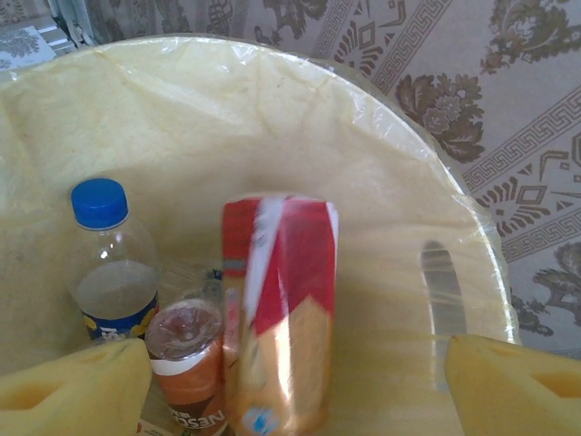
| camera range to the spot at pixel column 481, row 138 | 0.21 m |
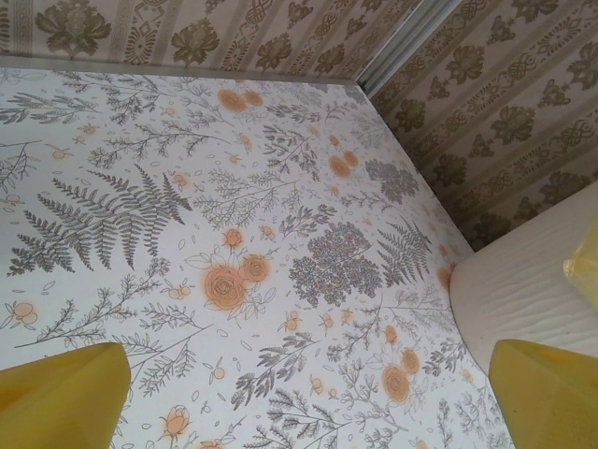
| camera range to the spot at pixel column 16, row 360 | 0.24 m |
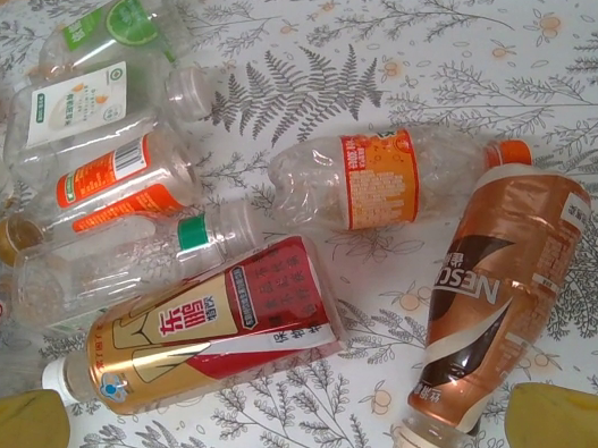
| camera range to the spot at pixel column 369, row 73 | 0.36 m |
